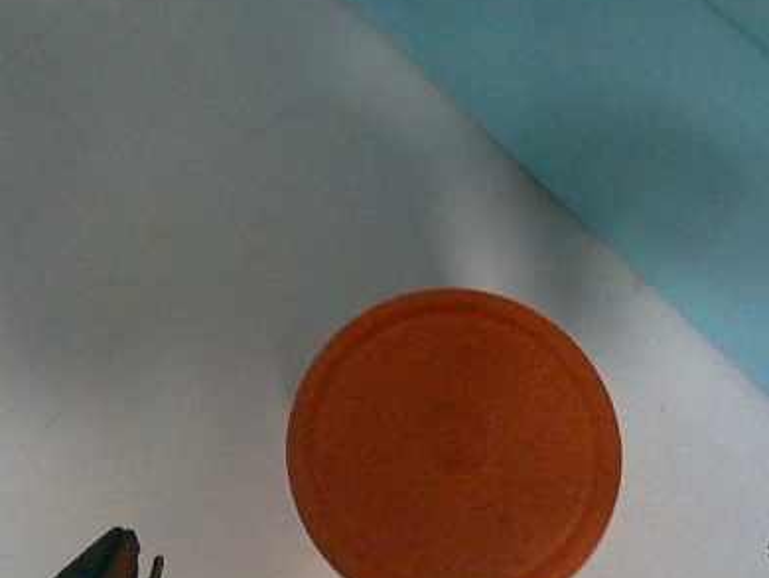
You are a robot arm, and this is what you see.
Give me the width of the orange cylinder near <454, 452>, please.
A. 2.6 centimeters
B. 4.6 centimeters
B
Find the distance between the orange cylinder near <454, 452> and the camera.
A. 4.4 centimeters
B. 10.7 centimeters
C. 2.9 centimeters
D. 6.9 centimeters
B
